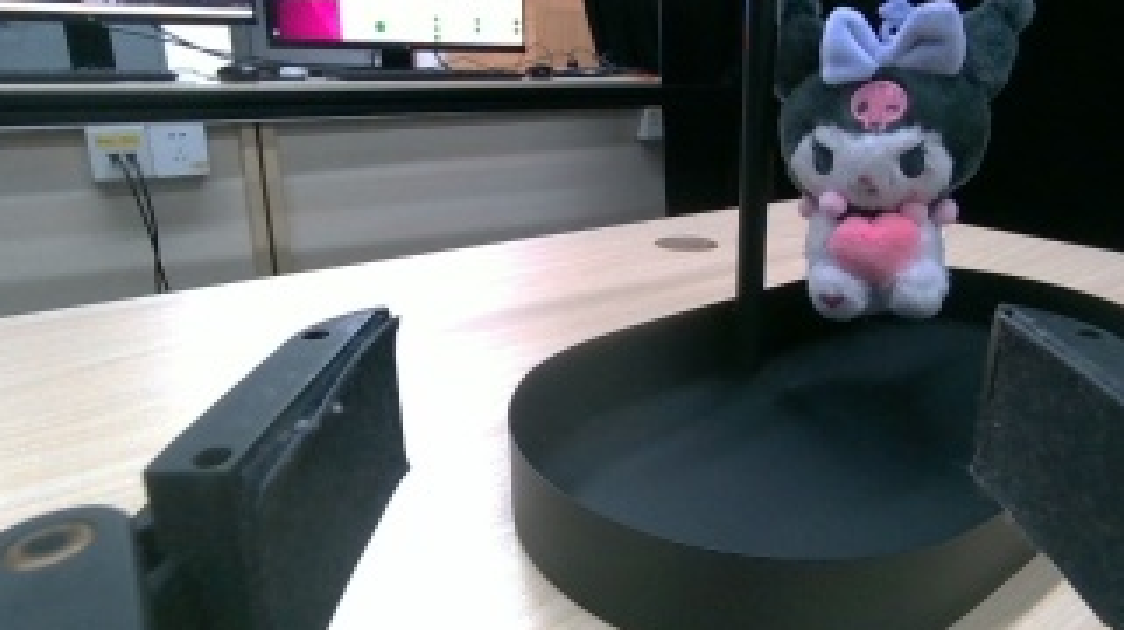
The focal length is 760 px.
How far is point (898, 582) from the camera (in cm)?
17.3
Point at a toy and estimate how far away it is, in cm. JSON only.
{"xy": [887, 92], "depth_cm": 26.1}
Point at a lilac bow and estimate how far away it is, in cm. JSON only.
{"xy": [929, 47], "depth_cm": 25.9}
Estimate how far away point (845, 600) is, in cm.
17.1
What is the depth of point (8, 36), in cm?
147.3
